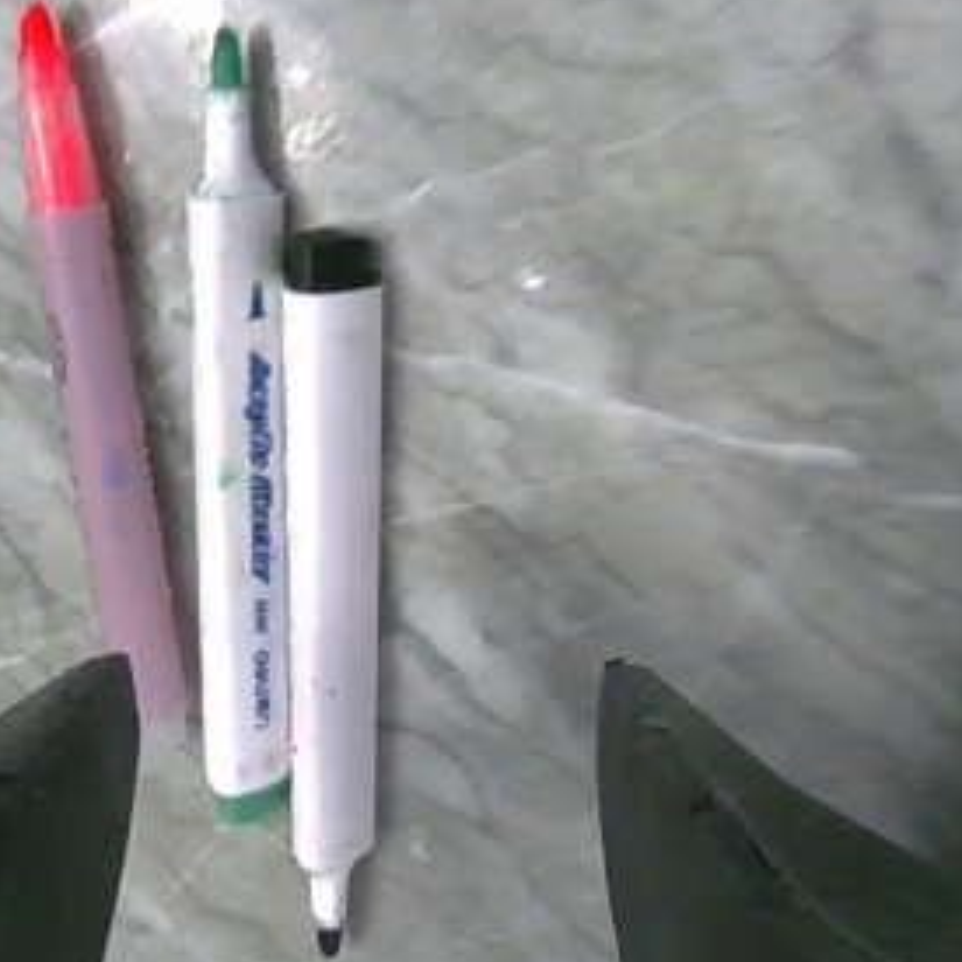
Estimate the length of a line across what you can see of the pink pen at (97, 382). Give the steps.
Real size ≈ 10.2 cm
Endpoints: (32, 1), (156, 722)
Size in the image = √((156 - 32)² + (722 - 1)²) = 732 px
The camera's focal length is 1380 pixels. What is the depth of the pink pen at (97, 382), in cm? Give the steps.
Distance = focal length · real size / size in the image = 1380 · 10.2 / 732 = 19.2 cm
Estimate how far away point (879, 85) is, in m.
0.16
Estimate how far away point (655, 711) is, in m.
0.12
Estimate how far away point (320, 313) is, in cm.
17.4
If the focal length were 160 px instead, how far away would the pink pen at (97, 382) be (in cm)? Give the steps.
Distance = focal length · real size / size in the image = 160 · 10.2 / 732 = 2.2 cm
